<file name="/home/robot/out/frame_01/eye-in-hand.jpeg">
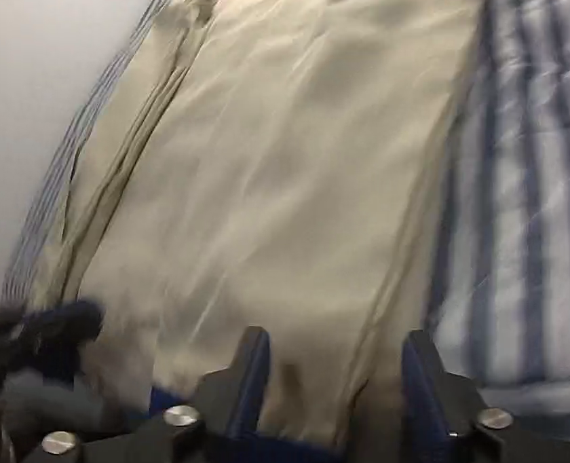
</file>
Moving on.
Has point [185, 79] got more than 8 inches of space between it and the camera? Yes
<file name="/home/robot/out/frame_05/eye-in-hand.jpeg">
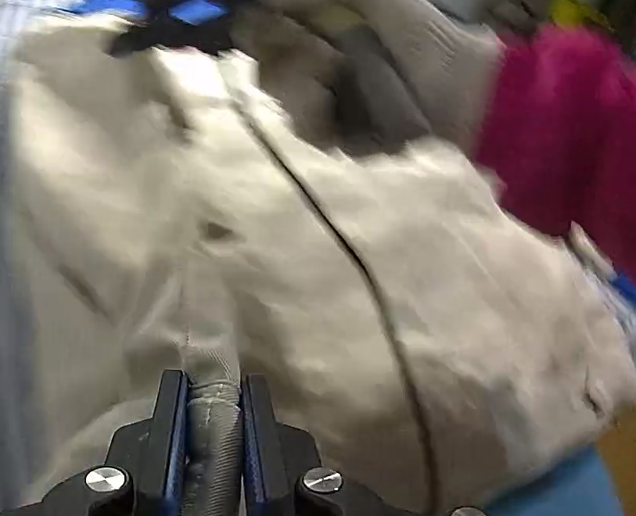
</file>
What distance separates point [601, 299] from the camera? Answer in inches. Seen from the camera, point [601, 299] lies at a depth of 15.7 inches.
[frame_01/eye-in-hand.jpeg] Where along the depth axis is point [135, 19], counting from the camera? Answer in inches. The estimated depth of point [135, 19] from the camera is 30.8 inches.
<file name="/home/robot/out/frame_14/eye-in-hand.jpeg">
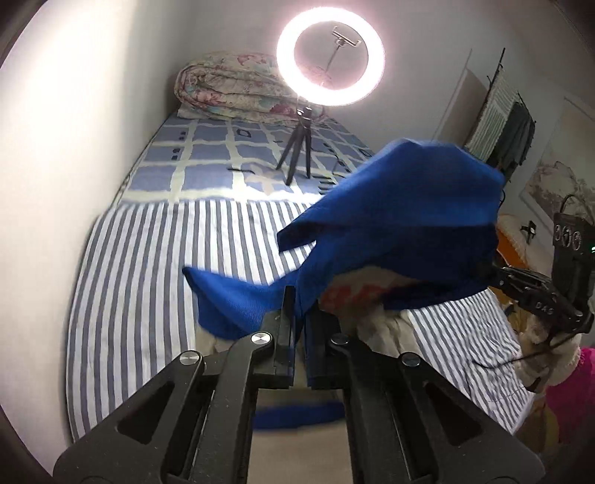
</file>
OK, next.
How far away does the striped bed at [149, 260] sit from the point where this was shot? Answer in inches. Seen from the camera, the striped bed at [149, 260] lies at a depth of 12.5 inches.
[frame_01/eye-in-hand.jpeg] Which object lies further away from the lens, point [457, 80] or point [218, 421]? Of point [457, 80] and point [218, 421], the one sitting further away is point [457, 80].
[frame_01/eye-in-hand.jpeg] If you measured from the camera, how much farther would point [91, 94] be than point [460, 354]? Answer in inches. The depth of point [91, 94] exceeds that of point [460, 354] by 18.4 inches.
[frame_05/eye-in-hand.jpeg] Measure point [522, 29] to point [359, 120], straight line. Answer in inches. Measured in 3D, the distance from point [522, 29] to point [359, 120] is 94.8 inches.
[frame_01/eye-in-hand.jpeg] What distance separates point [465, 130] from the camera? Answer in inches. The camera is separated from point [465, 130] by 7.7 inches.
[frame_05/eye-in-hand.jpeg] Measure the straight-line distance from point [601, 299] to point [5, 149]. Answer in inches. The actual distance between point [601, 299] and point [5, 149] is close to 21.0 inches.
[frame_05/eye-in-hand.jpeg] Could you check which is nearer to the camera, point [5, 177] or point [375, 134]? Of point [375, 134] and point [5, 177], the one nearer the lens is point [375, 134].
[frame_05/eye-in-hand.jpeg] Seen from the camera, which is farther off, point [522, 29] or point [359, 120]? Of point [522, 29] and point [359, 120], the one with the larger depth is point [522, 29].
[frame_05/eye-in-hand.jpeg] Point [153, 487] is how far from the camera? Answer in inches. The z-distance from the camera to point [153, 487] is 2.9 inches.
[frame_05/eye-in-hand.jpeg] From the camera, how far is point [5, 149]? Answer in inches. The depth at point [5, 149] is 12.4 inches.
